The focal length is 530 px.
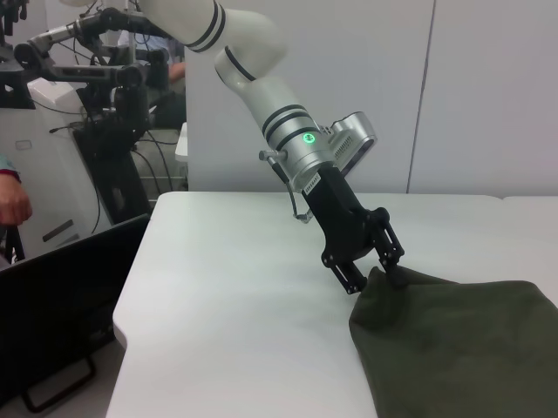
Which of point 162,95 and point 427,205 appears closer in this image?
point 427,205

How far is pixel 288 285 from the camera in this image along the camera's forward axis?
613 mm

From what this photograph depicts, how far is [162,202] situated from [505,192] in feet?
2.01

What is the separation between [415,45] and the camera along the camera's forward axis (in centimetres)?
86.0

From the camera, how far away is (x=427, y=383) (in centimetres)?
45.3

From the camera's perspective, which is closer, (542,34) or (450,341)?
(450,341)

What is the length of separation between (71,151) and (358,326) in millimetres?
1630

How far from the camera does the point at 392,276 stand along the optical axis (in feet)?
1.81

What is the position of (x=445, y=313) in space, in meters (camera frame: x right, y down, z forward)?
(0.165, 0.106, 0.542)

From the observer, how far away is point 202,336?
513 mm

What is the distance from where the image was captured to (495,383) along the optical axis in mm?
456

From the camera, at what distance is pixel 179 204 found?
84.6cm

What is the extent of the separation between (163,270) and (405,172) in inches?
19.70

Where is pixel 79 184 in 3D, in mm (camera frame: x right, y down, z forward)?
(-743, -96, 1932)

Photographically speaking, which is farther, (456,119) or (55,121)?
(55,121)

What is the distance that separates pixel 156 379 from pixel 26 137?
5.355 ft

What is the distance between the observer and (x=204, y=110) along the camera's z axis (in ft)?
2.94

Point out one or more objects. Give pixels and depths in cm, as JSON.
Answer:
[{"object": "black panel", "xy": [60, 295], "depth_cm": 71.6}, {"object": "shirt", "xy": [453, 347], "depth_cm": 49.8}]
